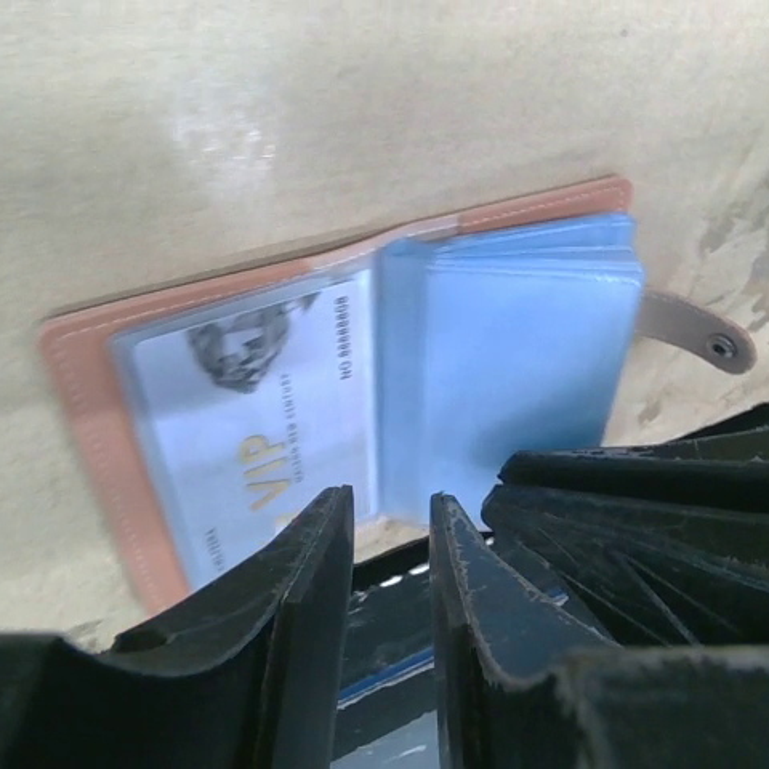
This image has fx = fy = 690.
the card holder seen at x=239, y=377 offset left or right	4 cm to the left
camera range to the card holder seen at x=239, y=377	16 cm
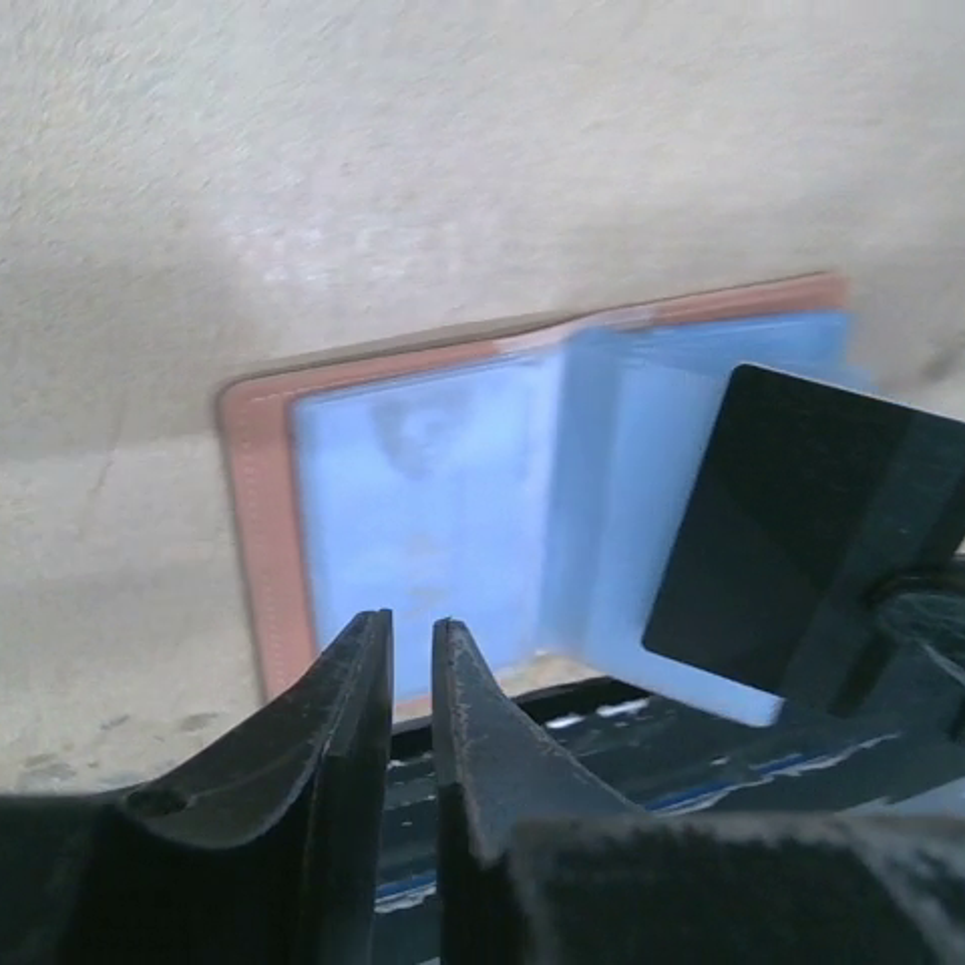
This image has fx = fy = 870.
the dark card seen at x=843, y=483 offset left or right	9 cm to the right
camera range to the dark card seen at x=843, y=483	18 cm
